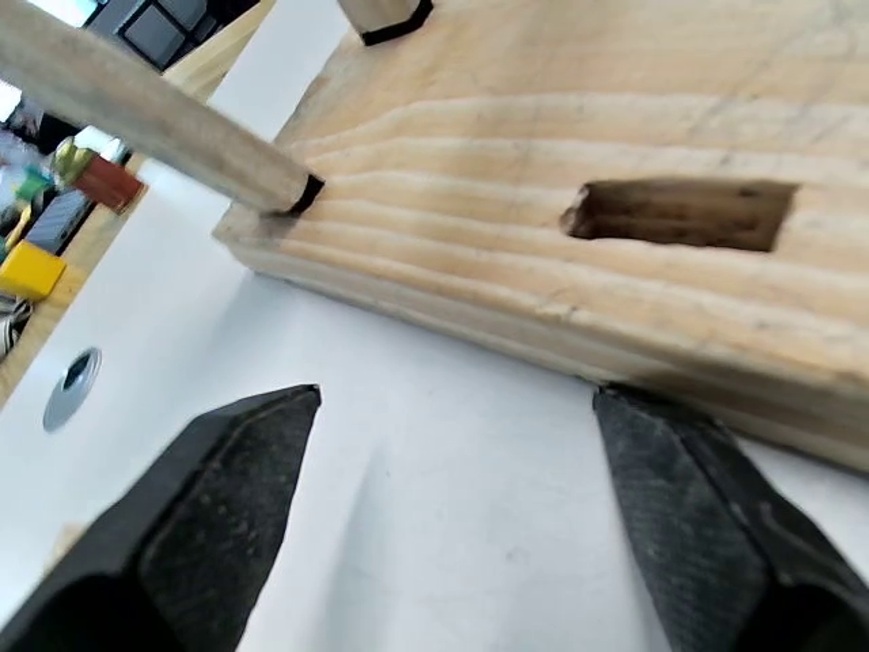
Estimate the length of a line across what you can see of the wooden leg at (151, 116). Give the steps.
True span ~ 2.2 cm
Edges: (135, 149), (168, 83)
Span in pixels = sqrt((168 - 135)**2 + (149 - 83)**2) = 74 px
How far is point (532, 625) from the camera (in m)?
0.086
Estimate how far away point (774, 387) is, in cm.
6.4
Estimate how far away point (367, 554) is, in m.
0.112
